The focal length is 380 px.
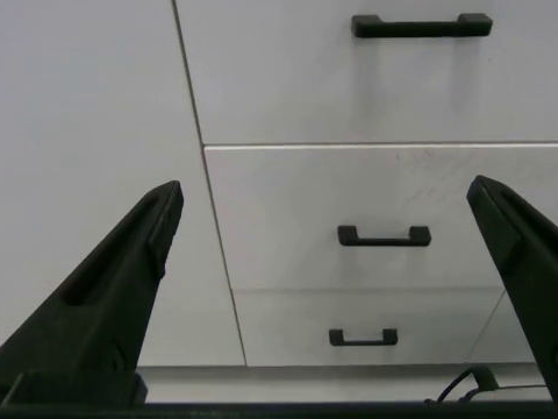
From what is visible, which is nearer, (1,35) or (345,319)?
(1,35)

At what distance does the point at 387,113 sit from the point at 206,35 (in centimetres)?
16.0

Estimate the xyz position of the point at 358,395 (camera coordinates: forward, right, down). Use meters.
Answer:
(0.683, 0.146, 0.342)

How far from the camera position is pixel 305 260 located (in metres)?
0.452

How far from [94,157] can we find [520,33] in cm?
37.8

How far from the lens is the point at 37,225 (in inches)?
17.07

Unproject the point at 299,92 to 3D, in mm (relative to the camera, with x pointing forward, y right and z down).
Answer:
(315, 17, -97)

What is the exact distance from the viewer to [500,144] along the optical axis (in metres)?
0.339

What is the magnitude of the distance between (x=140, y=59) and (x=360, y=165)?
0.209 m

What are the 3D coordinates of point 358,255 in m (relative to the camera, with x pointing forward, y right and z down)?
(0.444, 0.094, 0.055)

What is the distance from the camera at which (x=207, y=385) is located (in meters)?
0.725

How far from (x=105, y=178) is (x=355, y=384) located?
0.577 metres

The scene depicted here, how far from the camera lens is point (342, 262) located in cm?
45.3

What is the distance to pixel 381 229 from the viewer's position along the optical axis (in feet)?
1.361

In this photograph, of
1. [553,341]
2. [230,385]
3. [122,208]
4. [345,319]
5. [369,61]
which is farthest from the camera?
[230,385]

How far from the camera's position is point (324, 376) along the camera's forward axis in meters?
0.710

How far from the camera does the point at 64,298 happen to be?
8.1cm

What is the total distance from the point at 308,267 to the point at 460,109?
244mm

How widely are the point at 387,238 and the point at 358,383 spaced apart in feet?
1.350

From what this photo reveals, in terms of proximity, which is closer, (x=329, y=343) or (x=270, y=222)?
(x=270, y=222)

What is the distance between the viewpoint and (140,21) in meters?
0.283

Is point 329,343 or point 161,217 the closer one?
point 161,217

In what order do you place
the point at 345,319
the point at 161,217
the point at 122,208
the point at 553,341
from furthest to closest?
the point at 345,319 > the point at 122,208 > the point at 161,217 > the point at 553,341
